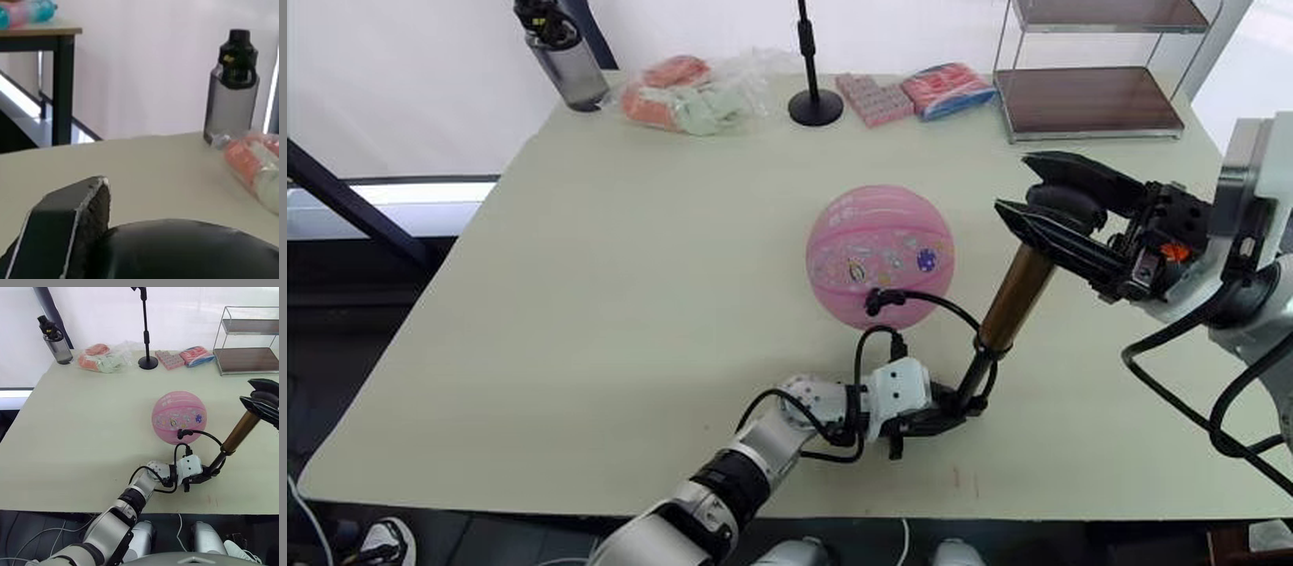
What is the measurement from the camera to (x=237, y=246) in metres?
0.08

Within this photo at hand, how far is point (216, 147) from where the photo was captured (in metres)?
0.98

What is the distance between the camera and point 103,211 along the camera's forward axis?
0.09 m

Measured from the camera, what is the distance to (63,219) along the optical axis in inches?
2.95

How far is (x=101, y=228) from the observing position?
8.9cm
